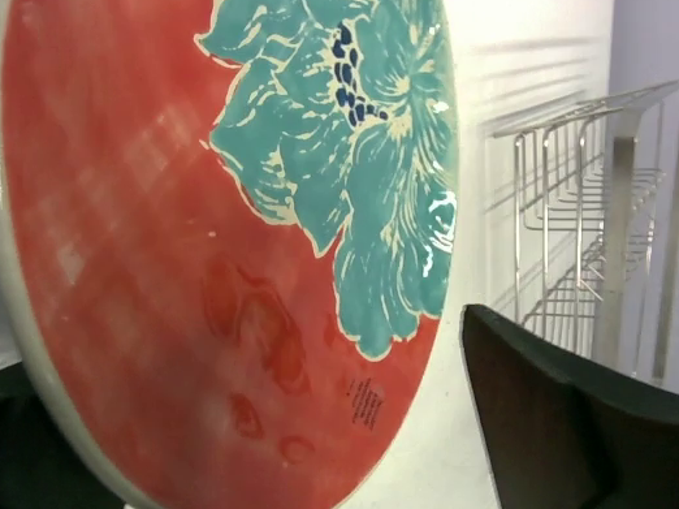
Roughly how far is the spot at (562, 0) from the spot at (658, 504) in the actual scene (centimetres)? The straight-line distance between the spot at (562, 0) and the spot at (658, 504) is 55.4 centimetres.
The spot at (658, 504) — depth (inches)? The camera sees the spot at (658, 504) at a depth of 2.5 inches.
